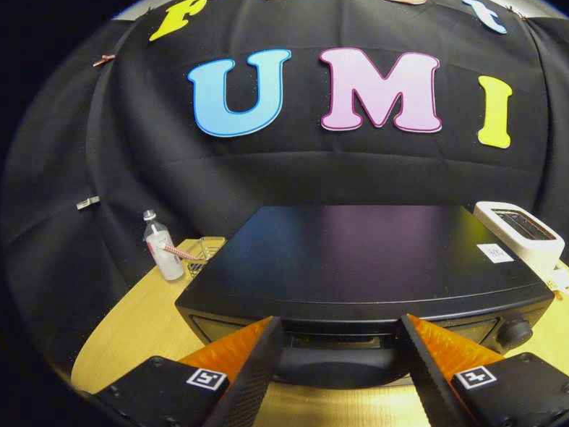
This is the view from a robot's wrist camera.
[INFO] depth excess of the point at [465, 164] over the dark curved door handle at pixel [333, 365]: 471 mm
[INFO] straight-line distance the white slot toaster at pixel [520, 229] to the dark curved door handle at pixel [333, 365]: 380 mm
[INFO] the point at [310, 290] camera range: 165 mm
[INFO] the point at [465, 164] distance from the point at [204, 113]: 849 mm
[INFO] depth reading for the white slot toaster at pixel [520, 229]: 238 mm
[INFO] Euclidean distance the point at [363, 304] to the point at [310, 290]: 41 mm
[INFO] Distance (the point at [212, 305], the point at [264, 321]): 51 mm
